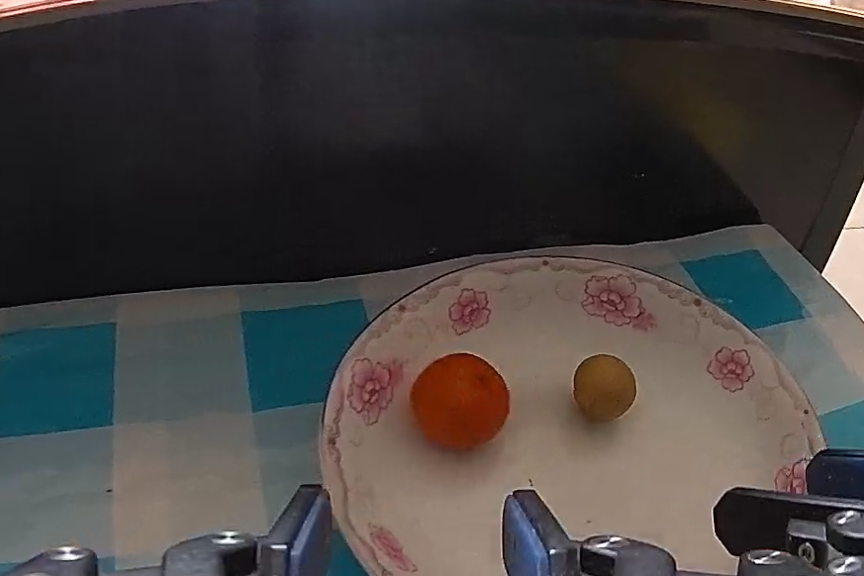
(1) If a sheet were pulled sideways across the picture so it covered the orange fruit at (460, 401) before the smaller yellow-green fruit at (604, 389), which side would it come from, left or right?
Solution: left
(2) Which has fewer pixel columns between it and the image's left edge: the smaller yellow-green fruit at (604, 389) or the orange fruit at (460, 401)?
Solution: the orange fruit
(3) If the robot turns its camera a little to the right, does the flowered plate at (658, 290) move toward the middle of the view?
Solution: yes
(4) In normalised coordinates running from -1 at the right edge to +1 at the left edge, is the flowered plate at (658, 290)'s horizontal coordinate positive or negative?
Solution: negative
